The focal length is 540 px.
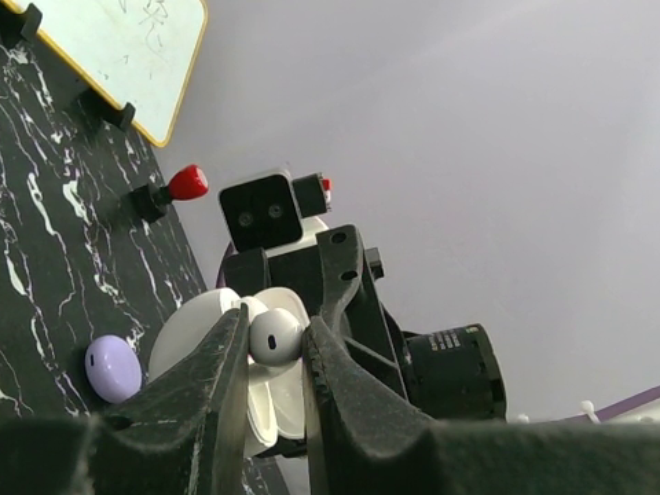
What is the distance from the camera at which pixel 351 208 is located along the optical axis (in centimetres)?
69.8

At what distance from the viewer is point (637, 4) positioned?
65.1 cm

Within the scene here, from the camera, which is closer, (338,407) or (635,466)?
(635,466)

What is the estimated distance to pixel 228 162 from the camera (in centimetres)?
72.5

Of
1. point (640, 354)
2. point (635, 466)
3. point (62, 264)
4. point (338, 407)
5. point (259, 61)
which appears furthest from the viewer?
point (259, 61)

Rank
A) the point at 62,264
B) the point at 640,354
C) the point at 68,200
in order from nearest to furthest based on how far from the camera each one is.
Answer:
the point at 62,264 < the point at 68,200 < the point at 640,354

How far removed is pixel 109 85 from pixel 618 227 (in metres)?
0.582

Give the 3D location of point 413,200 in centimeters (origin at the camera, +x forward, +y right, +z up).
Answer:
(68.6, 10.2, 5.9)

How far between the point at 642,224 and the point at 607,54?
20.1 cm

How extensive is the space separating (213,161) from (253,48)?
163mm

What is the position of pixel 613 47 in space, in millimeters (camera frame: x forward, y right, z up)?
(652, 325, 230)

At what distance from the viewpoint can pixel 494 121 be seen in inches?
26.50

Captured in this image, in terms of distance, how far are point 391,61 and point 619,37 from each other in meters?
0.259

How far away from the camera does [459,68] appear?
0.684 metres

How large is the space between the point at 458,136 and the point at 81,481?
0.688 meters

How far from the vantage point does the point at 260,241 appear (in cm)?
30.7

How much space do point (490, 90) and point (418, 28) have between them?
0.121 m

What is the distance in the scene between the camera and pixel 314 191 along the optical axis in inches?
12.44

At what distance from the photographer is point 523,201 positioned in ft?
2.174

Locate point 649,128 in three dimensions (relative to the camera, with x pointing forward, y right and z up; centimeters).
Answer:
(64.0, 35.9, 13.4)

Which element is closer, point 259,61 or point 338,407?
point 338,407

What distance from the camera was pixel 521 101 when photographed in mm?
668
